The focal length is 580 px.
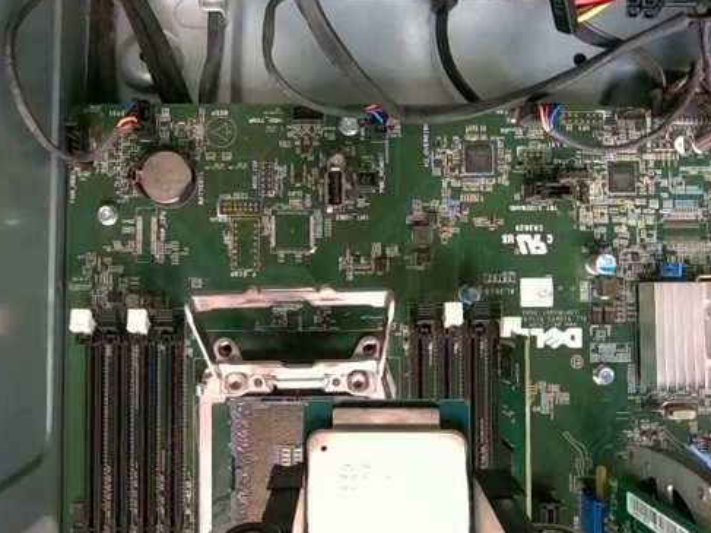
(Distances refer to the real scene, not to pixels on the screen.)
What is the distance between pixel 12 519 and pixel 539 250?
21.2cm

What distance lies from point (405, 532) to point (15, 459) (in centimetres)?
13.8

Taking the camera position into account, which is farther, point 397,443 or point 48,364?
point 48,364

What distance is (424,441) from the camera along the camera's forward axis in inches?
5.54

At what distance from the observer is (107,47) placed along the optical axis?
0.779 ft

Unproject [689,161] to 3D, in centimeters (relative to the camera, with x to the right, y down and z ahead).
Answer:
(13.6, -4.3, 23.6)

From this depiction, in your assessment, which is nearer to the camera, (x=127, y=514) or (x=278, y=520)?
(x=278, y=520)

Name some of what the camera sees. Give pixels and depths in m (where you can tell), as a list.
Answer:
- ribbed heat sink [701,338]: 0.222 m
- cpu cover [295,297]
- coin battery [168,177]: 0.218 m

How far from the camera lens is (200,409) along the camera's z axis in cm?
22.1

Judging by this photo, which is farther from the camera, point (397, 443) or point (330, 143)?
point (330, 143)

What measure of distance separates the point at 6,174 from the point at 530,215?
0.190m

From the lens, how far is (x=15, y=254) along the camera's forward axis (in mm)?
189

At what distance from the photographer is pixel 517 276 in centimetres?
23.1

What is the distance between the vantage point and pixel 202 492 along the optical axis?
221 mm

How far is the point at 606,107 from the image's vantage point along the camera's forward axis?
235mm

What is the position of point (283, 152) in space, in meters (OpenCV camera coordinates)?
(-0.028, -0.045, 0.226)

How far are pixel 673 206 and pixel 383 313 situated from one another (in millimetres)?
125

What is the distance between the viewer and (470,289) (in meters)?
0.228
